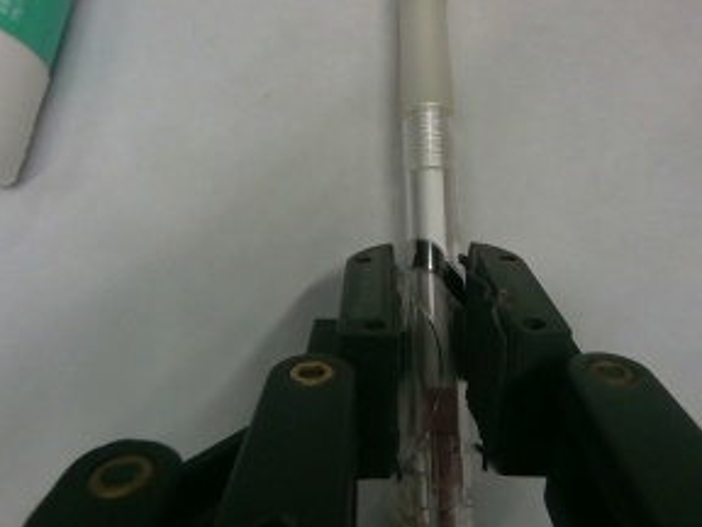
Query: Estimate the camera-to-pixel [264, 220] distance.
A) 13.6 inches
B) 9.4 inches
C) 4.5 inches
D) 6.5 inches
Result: C)
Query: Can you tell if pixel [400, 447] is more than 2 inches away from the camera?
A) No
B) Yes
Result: B)
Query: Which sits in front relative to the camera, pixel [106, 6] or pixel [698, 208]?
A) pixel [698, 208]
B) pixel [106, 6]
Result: A)
